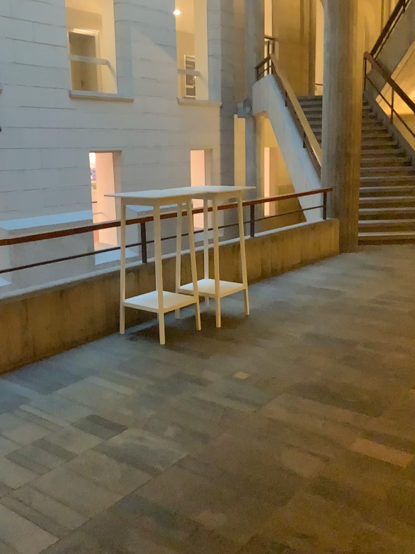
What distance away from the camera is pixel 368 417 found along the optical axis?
3422 millimetres

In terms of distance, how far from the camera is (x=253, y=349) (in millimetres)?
4562

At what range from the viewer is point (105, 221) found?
4.68 m

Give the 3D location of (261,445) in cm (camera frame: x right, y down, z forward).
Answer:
(28, 87, 313)

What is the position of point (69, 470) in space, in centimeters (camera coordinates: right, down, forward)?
(-67, 93, 290)

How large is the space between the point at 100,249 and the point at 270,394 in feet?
6.12

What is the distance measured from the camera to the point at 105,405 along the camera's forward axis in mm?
3635

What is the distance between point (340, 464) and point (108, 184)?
9.10 ft

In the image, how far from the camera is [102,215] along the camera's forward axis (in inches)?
184

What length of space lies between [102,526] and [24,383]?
5.68ft

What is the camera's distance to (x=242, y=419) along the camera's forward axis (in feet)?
11.2

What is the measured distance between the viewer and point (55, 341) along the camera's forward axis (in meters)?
4.61

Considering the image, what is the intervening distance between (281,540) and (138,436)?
1.09 meters

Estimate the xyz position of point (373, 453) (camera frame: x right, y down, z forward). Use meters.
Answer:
(0.83, 0.87, 3.03)

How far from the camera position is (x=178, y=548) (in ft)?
7.69

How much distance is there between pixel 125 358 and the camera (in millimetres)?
4470
